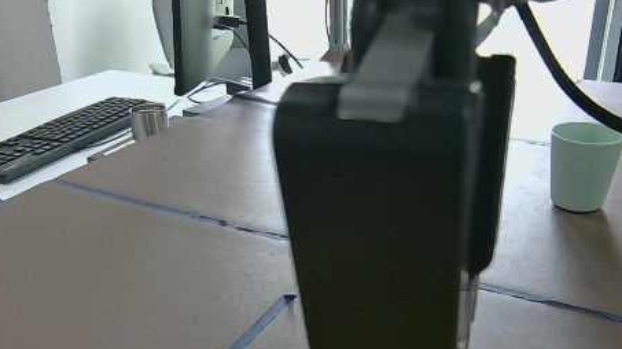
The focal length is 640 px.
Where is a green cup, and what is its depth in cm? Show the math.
Location: (586, 147)
Edges: (551, 167), (615, 167)
Size in pixels = 615 − 551 = 64 px
Real size ≈ 6.4 cm
Depth = focal length × real size ÷ size in pixels = 640 × 6.4 ÷ 64 = 64.0 cm
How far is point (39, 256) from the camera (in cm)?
62.4
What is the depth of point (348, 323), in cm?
14.1
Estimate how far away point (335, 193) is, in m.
0.12
